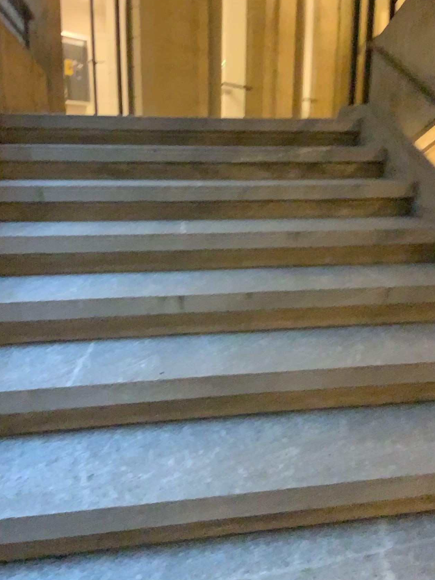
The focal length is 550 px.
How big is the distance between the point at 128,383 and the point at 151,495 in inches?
13.4

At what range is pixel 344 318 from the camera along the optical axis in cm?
197

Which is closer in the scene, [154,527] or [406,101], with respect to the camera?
[154,527]

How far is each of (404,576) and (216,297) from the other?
97 cm

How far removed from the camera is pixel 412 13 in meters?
2.96

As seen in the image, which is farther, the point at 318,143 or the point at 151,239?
the point at 318,143

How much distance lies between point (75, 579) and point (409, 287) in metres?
1.40

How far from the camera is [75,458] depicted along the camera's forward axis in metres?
1.40

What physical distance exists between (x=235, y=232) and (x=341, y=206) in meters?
0.67

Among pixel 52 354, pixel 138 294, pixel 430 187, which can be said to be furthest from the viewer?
pixel 430 187

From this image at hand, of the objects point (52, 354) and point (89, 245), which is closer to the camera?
point (52, 354)

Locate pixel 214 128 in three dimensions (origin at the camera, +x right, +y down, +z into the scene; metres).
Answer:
(-0.02, -0.84, 2.86)

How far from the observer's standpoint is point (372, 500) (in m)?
1.39

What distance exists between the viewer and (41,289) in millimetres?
1835

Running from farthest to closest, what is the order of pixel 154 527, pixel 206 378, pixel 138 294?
pixel 138 294 → pixel 206 378 → pixel 154 527

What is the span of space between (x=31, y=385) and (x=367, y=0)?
121 inches

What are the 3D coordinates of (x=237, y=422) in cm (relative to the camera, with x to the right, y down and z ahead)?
(6, 38, 161)

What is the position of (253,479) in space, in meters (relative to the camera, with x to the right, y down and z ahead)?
(0.08, 0.45, 1.33)

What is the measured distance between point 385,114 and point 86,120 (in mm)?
1590

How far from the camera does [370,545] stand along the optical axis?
4.35 ft

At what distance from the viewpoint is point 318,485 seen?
1.34 m

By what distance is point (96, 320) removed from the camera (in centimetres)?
185

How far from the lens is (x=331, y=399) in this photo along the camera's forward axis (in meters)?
1.67
